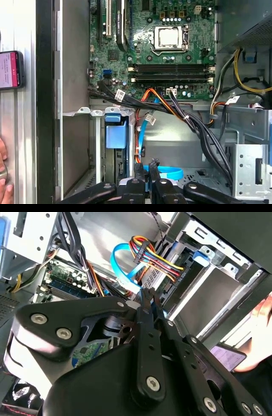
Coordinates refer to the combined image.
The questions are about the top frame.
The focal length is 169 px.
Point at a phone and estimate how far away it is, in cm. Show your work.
Location: (9, 69)
Edge pixels: (12, 50), (12, 88)
Span in the image = 88 - 50 = 38 px
Real span ≈ 7.9 cm
Distance from the camera = focal length × real span / span in the image = 169 × 7.9 / 38 = 35.1 cm
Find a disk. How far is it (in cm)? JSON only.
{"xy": [115, 135], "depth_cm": 19.4}
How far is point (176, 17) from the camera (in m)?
0.322
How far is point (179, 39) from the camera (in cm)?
31.9
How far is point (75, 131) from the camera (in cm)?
28.0
